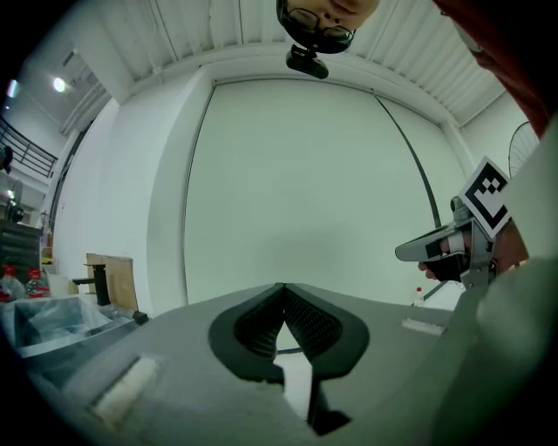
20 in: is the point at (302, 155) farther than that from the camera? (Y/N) Y.
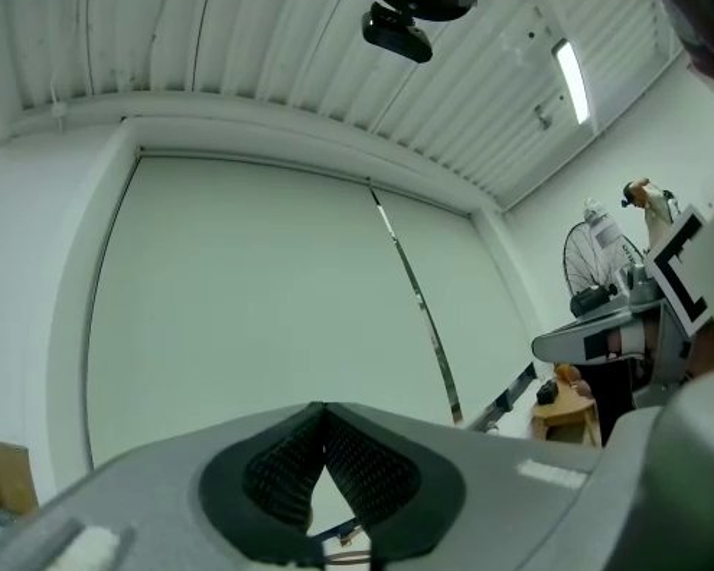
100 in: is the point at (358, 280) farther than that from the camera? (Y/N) N.
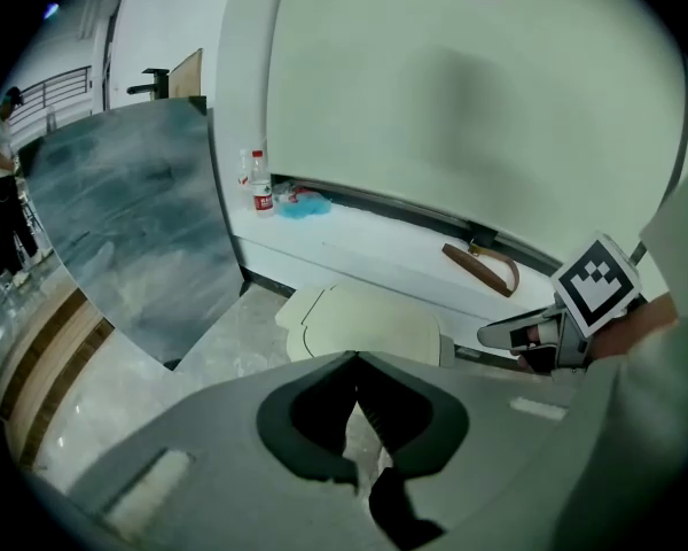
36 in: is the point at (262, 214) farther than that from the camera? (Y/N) N.
